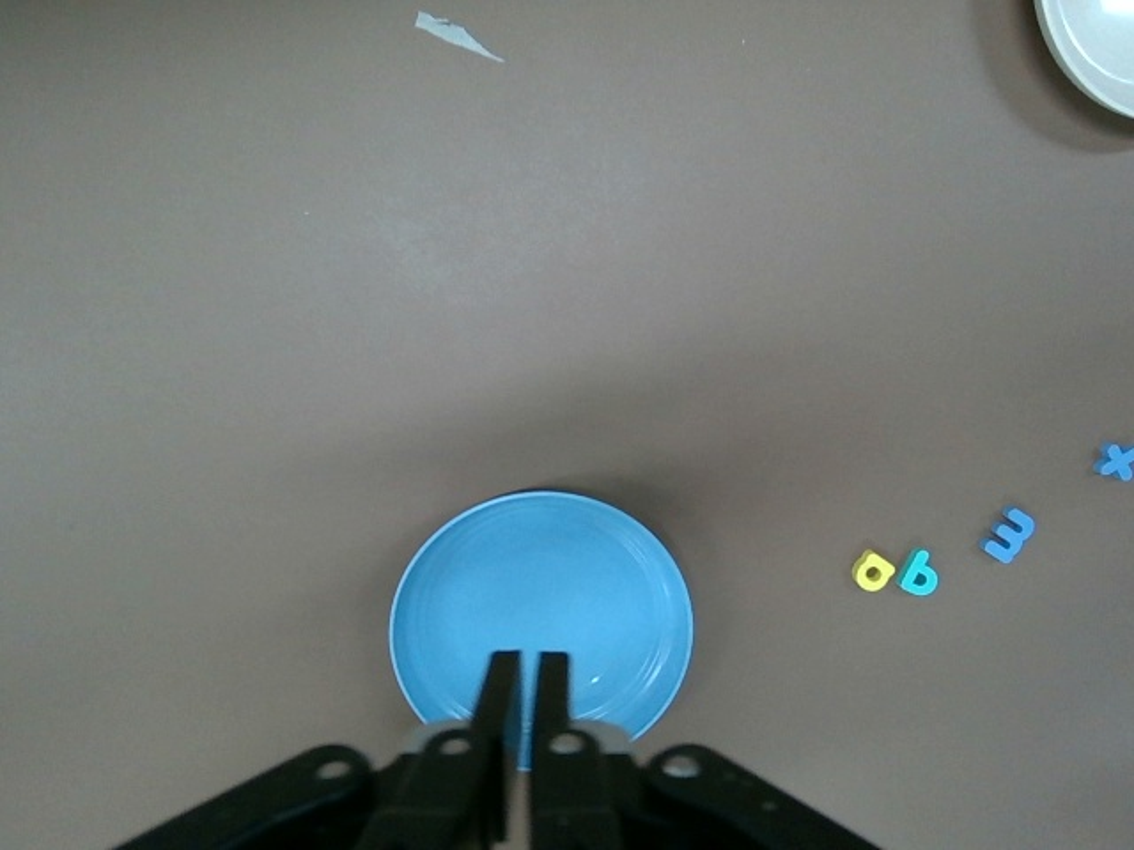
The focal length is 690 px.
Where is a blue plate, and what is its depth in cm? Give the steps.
Pixel: (541, 594)
Endpoints: (392, 667), (685, 584)
Apparent span = √((685 - 392)² + (667 - 584)²) = 305 px
Real span ≈ 19.7 cm
Distance from the camera = focal length × real span / apparent span = 690 × 19.7 / 305 = 44.6 cm
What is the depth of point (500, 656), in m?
0.164
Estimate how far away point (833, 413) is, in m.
0.458
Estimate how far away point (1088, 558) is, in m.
0.490
